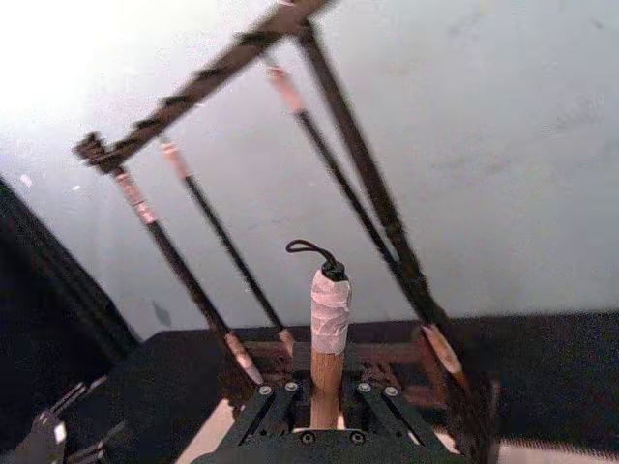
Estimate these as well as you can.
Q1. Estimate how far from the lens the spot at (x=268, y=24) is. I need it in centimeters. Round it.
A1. 20 cm

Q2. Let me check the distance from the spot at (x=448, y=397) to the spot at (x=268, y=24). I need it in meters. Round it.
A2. 0.26 m

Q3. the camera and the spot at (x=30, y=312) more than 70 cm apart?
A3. yes

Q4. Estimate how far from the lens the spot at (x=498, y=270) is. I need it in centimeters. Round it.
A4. 39 cm

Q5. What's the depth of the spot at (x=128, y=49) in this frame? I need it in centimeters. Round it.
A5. 49 cm

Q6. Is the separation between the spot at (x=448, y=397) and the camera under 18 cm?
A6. no

